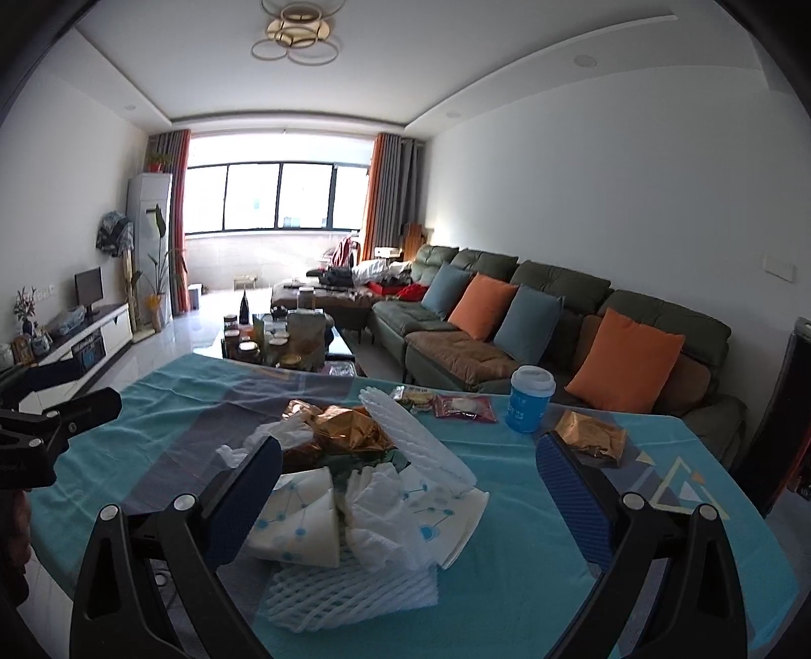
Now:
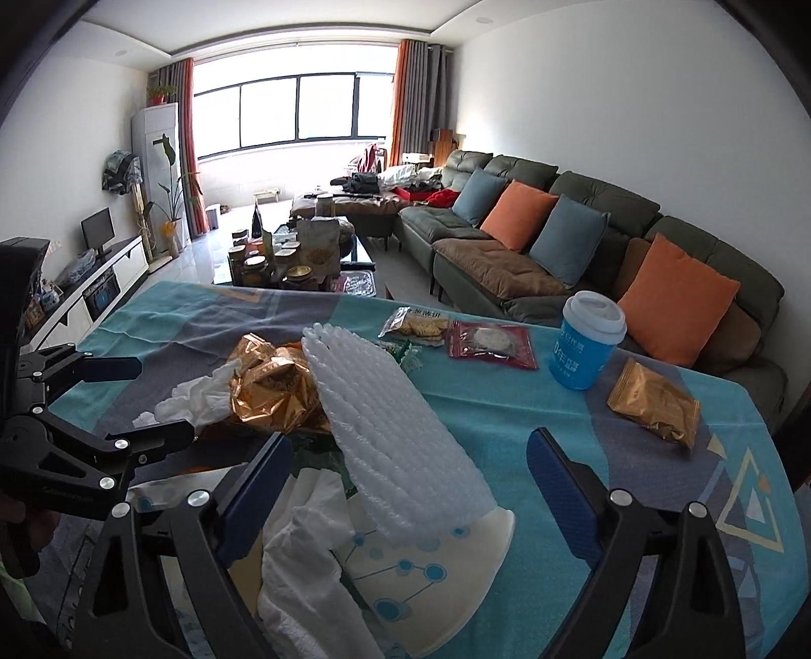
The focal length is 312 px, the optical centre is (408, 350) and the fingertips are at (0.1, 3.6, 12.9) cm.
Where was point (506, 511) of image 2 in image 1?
[484, 492]
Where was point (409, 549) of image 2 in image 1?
[432, 501]
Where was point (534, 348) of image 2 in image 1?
[494, 409]
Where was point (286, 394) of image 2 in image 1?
[349, 427]
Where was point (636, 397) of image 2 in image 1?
[571, 432]
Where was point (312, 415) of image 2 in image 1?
[366, 440]
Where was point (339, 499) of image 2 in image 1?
[395, 474]
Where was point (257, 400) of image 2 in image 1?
[330, 430]
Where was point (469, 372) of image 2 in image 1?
[449, 425]
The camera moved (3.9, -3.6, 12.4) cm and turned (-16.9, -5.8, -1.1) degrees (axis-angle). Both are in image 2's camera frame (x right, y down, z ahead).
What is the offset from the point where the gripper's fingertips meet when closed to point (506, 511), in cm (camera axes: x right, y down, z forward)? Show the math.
Same point in image 1: (484, 492)
Lens distortion: large, but it mostly cancels out here
Without the rotation = (484, 492) rotated by (16.9, 5.8, 1.1) degrees = (509, 395)
Shift in y = 395 − 511 = -116 px
Pixels from centre = 395 − 350 = 45 px
Depth = (focal length × move down − pixels from centre × move ahead) / shift = (312 × (-3.6) − 45 × 12.4) / (-116) = (-1123.2 − 558) / (-116) = -1681.2 / (-116) = 14.5 cm
Right of the camera ≈ 5.3 cm
Down from the camera ≈ 8.6 cm
Offset = (right, down, depth) − fingertips = (5.3, 8.6, 14.5) − (0.1, 3.6, 12.9) = (5.2, 5.0, 1.6) cm
Would the fingertips close on that exact spot? no
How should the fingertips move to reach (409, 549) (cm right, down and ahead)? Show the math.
Same point in image 1: (432, 501)
Lens distortion: large, but it mostly cancels out here
Without the rotation = (432, 501) rotated by (16.9, 5.8, 1.1) degrees = (459, 401)
Shift in y = 401 − 549 = -148 px
Pixels from centre = 401 − 350 = 51 px
Depth = (focal length × move down − pixels from centre × move ahead) / shift = (312 × (-3.6) − 51 × 12.4) / (-148) = (-1123.2 − 632.4) / (-148) = -1755.6 / (-148) = 11.9 cm
Right of the camera ≈ 0.1 cm
Down from the camera ≈ 8.9 cm
Offset = (right, down, depth) − fingertips = (0.1, 8.9, 11.9) − (0.1, 3.6, 12.9) = (0.0, 5.3, -1.0) cm
Would the fingertips close on that exact spot? no
